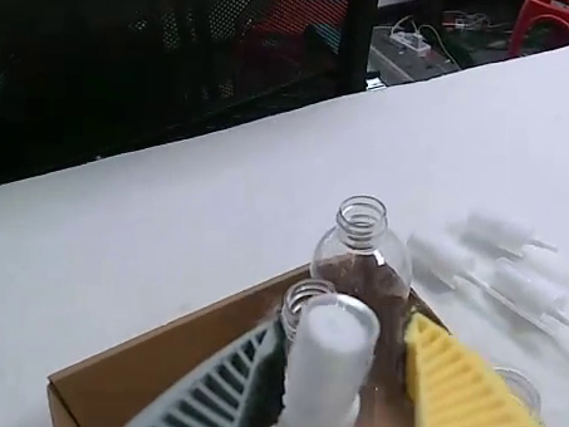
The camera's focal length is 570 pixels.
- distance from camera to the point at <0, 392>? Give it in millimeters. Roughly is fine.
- 331mm.
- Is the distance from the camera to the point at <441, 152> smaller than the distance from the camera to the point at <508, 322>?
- No.
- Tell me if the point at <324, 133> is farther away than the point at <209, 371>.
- Yes.
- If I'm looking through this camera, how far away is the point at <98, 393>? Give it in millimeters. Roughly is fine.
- 282mm.
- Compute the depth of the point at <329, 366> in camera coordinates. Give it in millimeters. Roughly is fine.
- 120mm.
